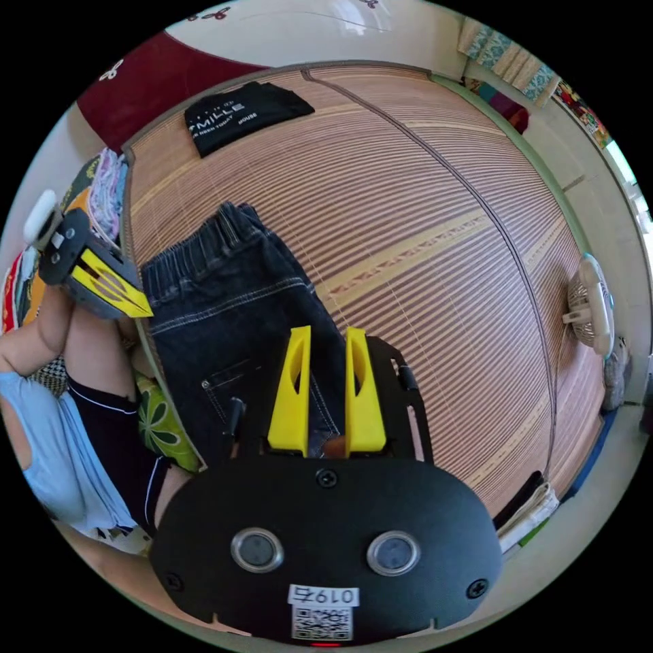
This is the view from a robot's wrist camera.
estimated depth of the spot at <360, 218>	376 millimetres
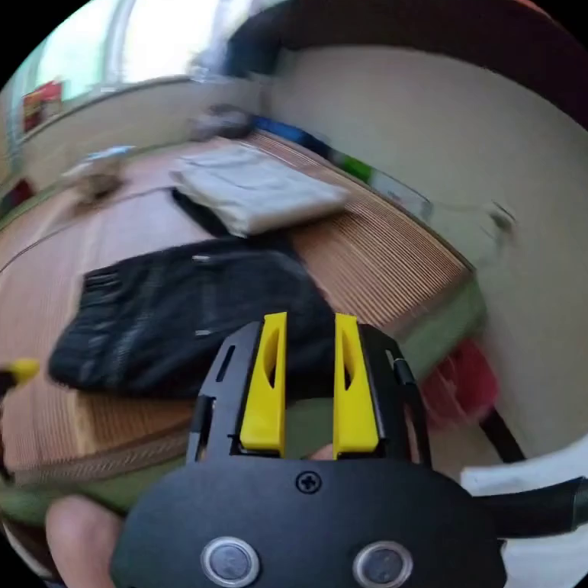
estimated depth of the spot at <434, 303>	487 millimetres
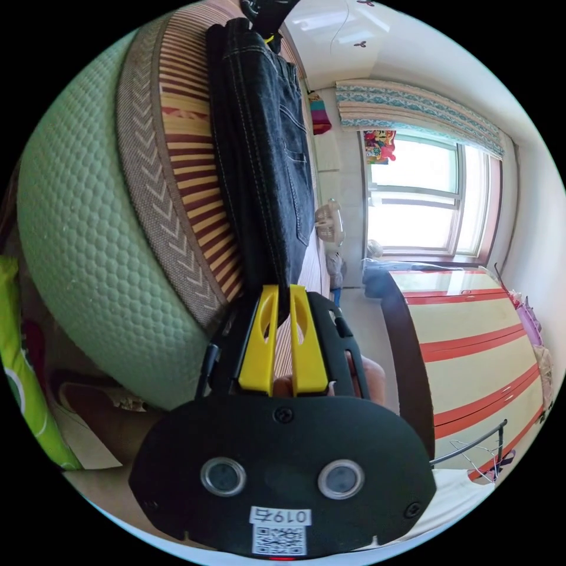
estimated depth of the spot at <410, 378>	1080 millimetres
